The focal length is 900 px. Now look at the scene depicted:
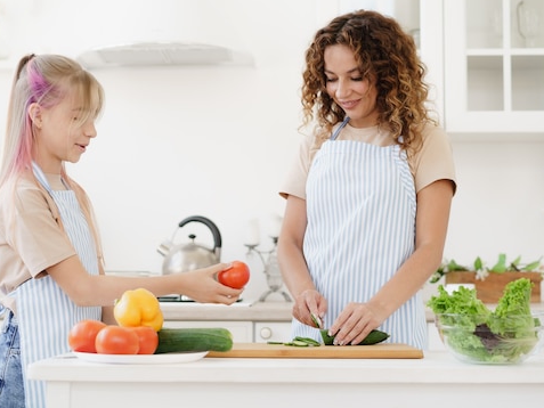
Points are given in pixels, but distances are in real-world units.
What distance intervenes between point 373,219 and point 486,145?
147 centimetres

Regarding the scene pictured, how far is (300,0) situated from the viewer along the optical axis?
10.9ft

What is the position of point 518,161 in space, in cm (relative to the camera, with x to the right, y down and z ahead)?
(90, -16, 331)

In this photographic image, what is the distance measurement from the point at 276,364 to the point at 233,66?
209cm

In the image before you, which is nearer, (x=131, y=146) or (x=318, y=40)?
(x=318, y=40)

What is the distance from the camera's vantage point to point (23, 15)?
3383 millimetres

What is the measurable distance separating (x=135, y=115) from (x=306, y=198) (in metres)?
1.39

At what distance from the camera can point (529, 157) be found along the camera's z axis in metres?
3.31

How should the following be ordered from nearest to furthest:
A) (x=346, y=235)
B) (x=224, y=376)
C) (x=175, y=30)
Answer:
1. (x=224, y=376)
2. (x=346, y=235)
3. (x=175, y=30)

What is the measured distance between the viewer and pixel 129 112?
131 inches

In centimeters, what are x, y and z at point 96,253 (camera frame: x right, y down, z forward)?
(-38, 11, 192)

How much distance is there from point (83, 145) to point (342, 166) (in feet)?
1.91

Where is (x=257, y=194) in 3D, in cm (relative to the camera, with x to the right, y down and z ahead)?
(-5, -4, 331)

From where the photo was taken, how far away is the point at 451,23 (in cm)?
299

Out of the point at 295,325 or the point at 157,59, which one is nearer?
the point at 295,325

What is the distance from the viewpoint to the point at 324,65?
2034 millimetres

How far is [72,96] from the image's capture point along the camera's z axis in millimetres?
1809

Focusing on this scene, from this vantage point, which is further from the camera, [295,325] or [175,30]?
[175,30]

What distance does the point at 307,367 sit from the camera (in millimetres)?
1325

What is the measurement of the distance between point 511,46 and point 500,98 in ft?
0.60

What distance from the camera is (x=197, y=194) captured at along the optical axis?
10.9ft

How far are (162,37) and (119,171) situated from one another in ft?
1.98

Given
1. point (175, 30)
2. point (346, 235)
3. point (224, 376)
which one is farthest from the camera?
point (175, 30)
